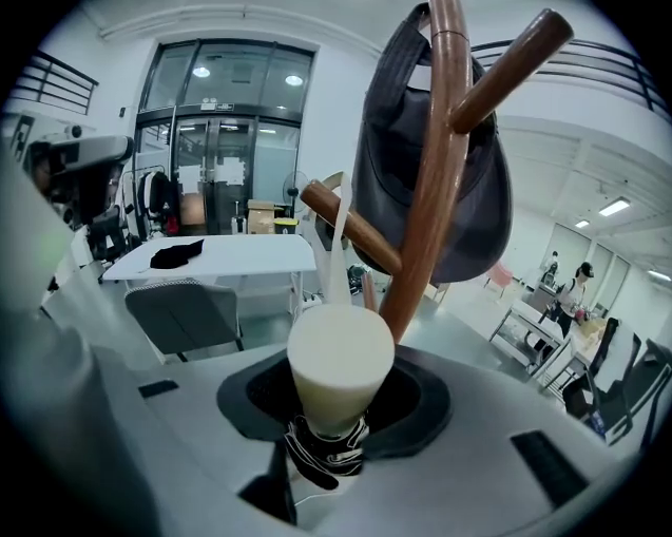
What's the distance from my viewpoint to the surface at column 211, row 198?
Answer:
8.3 feet
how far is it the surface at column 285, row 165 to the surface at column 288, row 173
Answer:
0.6 feet
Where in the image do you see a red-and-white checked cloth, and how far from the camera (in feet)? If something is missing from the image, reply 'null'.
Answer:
null
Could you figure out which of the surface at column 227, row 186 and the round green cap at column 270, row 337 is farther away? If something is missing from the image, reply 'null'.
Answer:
null
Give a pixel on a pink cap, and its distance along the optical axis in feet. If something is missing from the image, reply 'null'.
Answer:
null
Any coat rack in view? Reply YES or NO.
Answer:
YES
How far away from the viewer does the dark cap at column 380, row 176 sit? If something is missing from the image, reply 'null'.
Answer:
0.5 feet
